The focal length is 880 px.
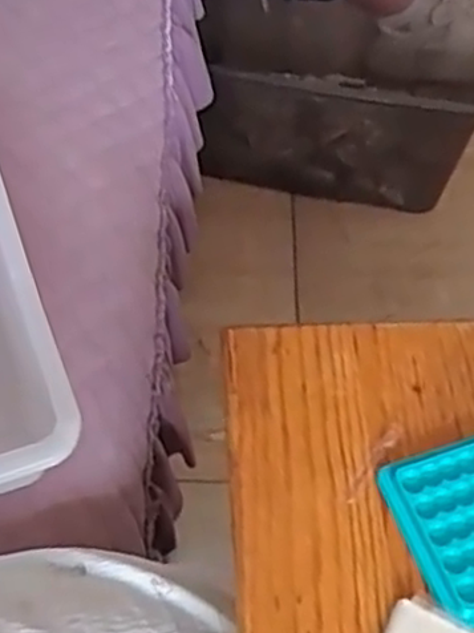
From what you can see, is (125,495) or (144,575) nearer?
(144,575)

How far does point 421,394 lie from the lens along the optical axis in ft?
1.842

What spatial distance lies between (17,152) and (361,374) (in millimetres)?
353

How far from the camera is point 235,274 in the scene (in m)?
1.242

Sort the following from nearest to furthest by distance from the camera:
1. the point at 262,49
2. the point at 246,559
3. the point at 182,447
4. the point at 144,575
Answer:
the point at 246,559 → the point at 144,575 → the point at 182,447 → the point at 262,49

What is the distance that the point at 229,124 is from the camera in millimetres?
1256

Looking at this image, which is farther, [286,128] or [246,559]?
[286,128]

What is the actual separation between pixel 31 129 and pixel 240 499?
1.297ft

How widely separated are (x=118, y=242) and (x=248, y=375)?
8.90 inches

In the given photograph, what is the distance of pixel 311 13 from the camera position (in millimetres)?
1384

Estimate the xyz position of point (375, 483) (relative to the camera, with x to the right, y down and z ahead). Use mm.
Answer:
(79, 96, 527)

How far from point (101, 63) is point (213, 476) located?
515mm

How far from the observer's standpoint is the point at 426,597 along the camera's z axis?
492 mm

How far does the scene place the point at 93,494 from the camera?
0.635 meters

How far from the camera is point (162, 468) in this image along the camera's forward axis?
28.14 inches

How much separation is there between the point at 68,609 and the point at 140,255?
308 mm

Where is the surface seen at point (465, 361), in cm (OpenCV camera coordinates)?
(14.3, 2.7, 57.3)

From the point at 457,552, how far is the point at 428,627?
0.043m

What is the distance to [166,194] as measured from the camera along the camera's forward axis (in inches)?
31.46

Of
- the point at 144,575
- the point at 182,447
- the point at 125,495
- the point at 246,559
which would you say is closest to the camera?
the point at 246,559

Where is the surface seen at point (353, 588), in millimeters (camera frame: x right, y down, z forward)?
(62, 147, 495)

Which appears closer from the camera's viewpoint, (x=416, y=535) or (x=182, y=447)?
(x=416, y=535)

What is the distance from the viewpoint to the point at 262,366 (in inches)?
22.27
